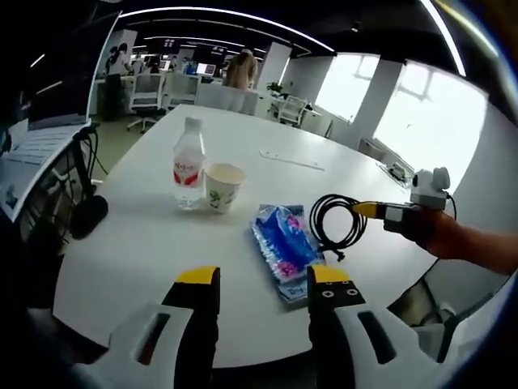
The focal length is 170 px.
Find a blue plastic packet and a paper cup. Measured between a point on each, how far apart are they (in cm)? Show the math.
Blue plastic packet: pixel (282, 245), depth ≈ 27.8 cm
Paper cup: pixel (223, 186), depth ≈ 28.2 cm
Gap in the image plane ≈ 14.0 cm
Depth gap = 28.2 − 27.8 = 0.4 cm
Total distance = √(gap in the image plane² + depth gap²) = √(14.0² + 0.4²) = 14.0 cm
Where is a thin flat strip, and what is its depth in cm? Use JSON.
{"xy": [288, 160], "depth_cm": 64.6}
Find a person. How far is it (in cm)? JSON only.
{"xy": [239, 67], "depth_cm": 212.7}
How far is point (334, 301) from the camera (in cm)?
6.8
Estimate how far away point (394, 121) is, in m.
2.089
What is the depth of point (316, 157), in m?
0.793
